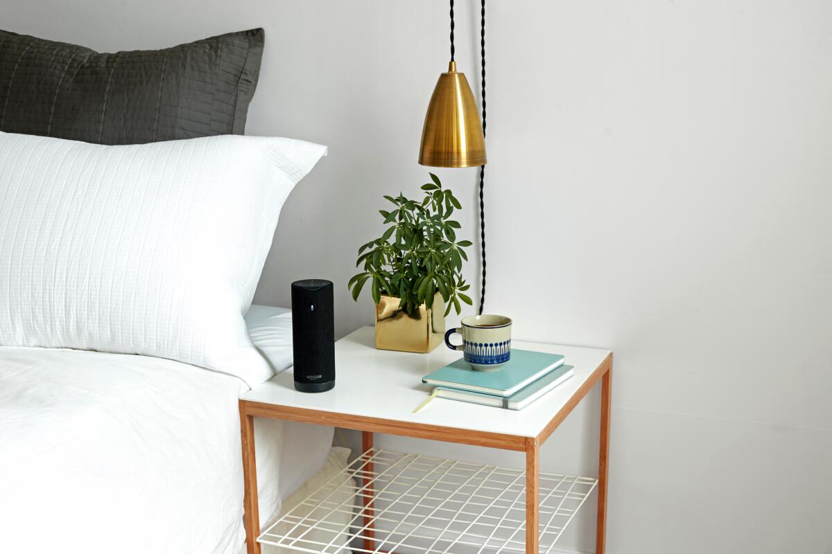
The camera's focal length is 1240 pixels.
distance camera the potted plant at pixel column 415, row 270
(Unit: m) 2.02
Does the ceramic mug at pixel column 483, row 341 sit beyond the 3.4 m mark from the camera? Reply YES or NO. NO
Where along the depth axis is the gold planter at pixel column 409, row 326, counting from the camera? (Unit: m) 2.07
